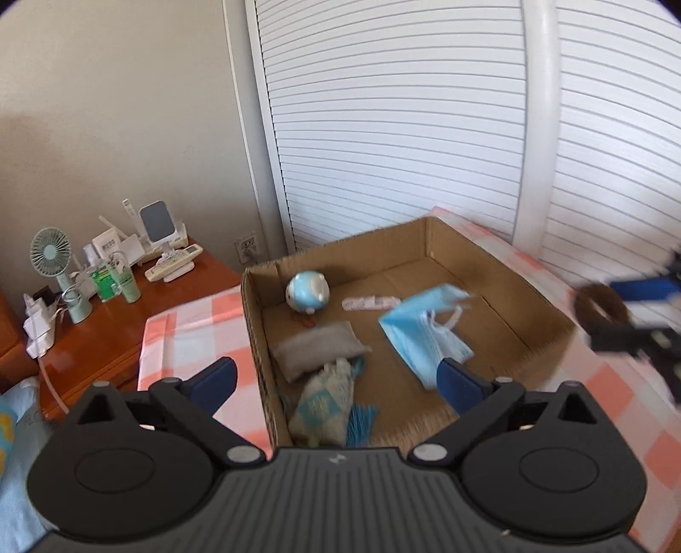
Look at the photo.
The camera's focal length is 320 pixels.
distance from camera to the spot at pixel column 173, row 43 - 57.0 cm
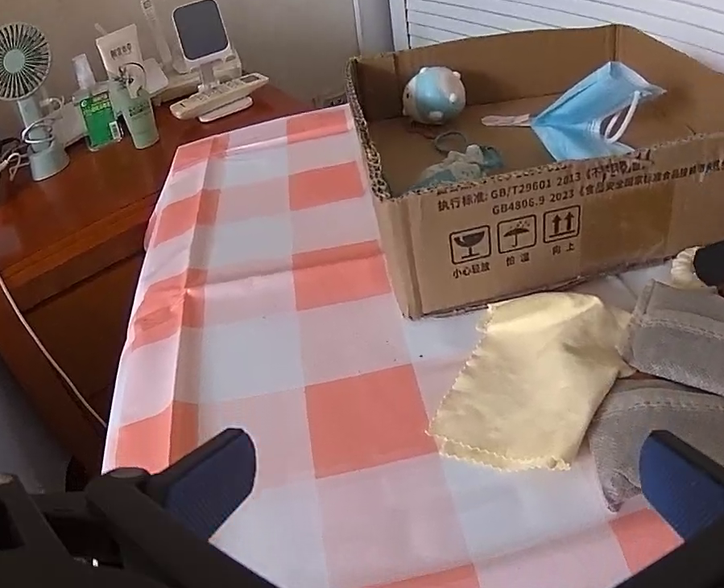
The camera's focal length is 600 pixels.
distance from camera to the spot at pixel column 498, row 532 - 21.6 cm
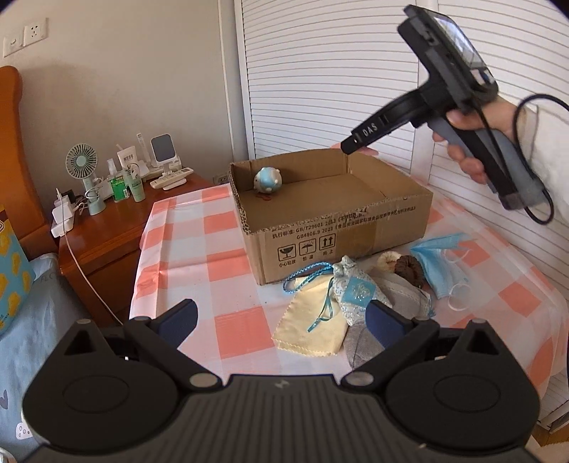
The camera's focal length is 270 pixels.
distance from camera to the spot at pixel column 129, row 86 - 69.6 cm
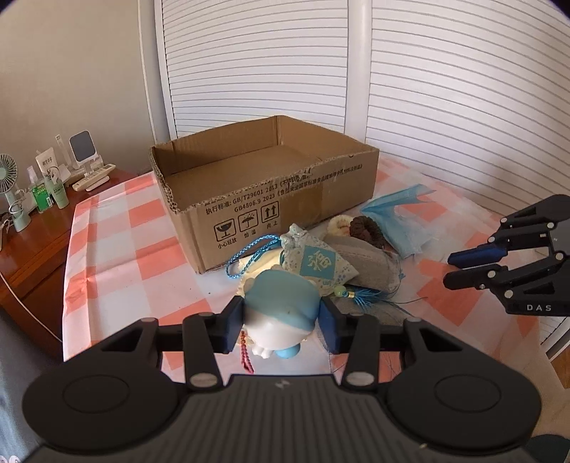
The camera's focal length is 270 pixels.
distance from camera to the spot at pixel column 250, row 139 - 46.3 cm
